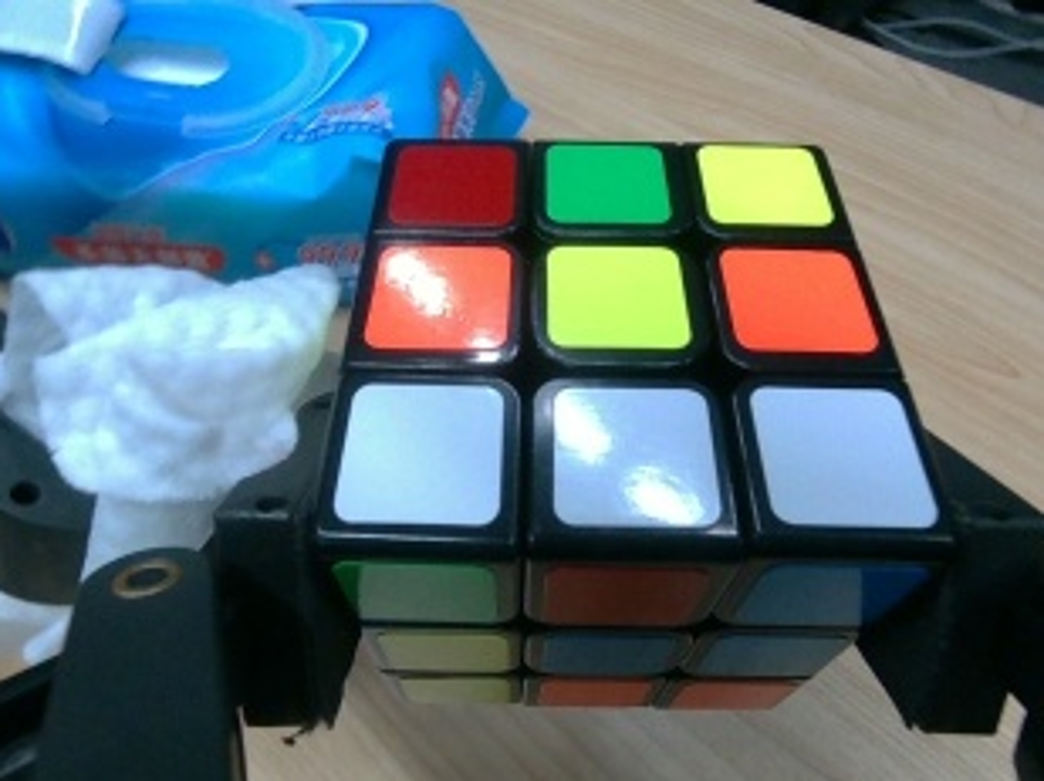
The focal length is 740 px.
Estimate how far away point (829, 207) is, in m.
0.09
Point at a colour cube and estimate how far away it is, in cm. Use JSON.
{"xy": [633, 512], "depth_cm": 6.9}
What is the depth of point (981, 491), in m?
0.07
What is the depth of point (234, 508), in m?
0.07
